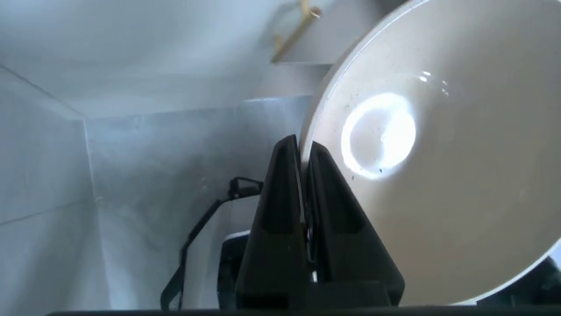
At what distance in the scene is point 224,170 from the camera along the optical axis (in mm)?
924

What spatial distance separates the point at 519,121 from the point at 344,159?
0.305 ft

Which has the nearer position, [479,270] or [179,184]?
[479,270]

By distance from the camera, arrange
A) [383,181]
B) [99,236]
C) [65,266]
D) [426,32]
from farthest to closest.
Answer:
[99,236] → [65,266] → [383,181] → [426,32]

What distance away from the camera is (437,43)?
0.438 feet

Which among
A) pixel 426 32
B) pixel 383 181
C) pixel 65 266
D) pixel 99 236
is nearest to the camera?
pixel 426 32

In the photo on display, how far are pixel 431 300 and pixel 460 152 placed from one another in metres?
0.084

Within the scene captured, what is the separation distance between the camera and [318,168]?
0.097 m

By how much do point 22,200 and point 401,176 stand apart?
1.790 ft

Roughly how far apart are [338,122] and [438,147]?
69 mm

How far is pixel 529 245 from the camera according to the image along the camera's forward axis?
5.56 inches

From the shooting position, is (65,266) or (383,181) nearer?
(383,181)

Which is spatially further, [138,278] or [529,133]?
[138,278]

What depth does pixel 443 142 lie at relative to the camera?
0.548 ft

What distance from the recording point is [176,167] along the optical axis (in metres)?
0.867

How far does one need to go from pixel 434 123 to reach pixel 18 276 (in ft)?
1.889

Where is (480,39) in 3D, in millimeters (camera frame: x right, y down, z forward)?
(95, -57, 133)

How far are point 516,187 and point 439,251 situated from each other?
0.178 ft

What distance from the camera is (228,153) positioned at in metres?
0.924

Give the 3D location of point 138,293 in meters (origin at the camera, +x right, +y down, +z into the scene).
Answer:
(-0.429, 0.404, 0.859)

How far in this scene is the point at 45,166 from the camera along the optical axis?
520 millimetres

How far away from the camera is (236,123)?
3.038 ft

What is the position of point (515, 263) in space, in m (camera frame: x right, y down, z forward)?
(0.119, 0.052, 0.141)
